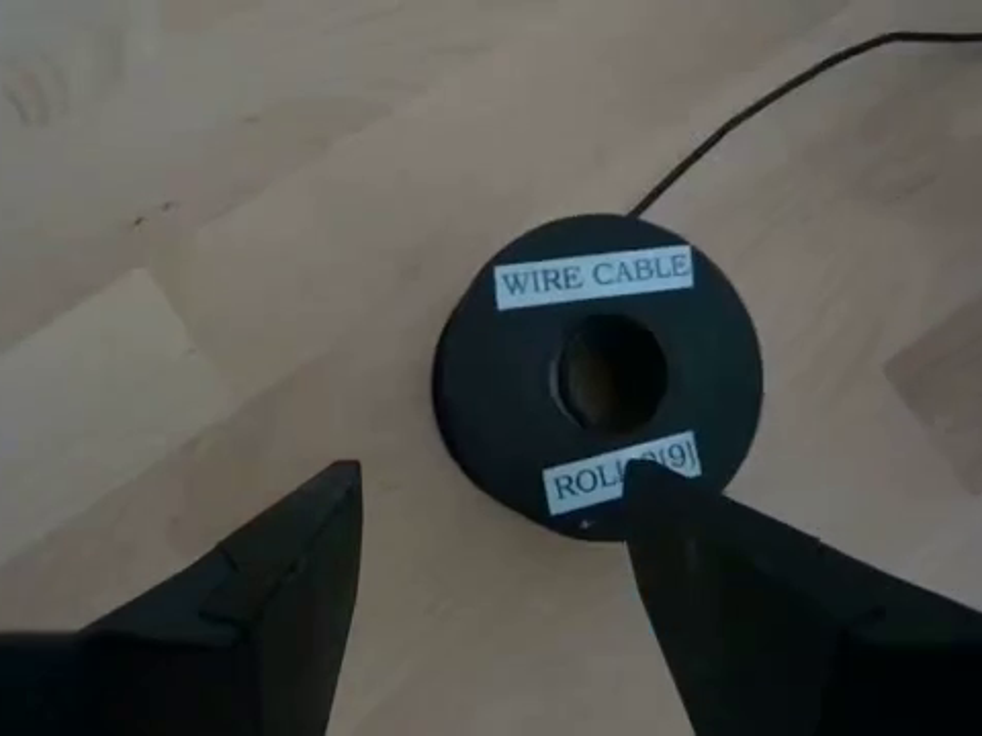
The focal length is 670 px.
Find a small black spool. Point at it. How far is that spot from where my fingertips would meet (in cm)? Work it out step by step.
Where the fingertips would meet: at (493, 490), depth: about 11.0 cm
Small black spool: at (602, 279), depth: about 13.6 cm
Ahead = object depth - fingertip depth = 13.6 - 11.0 = 2.6 cm
Right of the fingertips: about 2.5 cm
Down from the fingertips: about -3.9 cm
Distance = sqrt(ahead^2 + right^2 + down^2) = sqrt(2.6^2 + 2.5^2 + (-3.9)^2) = 5.3 cm
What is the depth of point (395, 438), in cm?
16.5
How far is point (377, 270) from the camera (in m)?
0.17
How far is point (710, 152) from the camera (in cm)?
17.7
